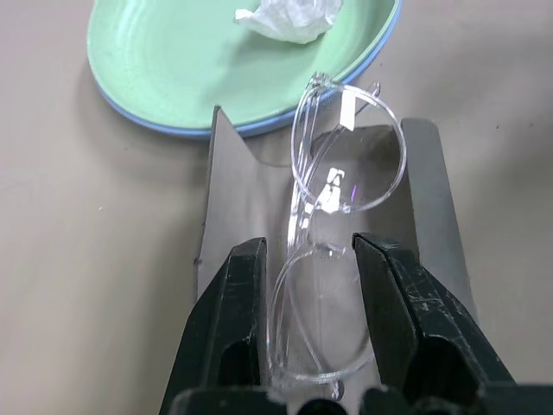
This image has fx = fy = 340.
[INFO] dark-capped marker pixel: No dark-capped marker in this image.
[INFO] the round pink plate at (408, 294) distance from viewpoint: No round pink plate in this image.
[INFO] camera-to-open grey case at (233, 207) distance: 14.8 centimeters.
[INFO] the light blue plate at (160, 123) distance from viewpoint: 18.4 centimeters.
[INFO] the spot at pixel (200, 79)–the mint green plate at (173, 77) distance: 1.9 centimeters.
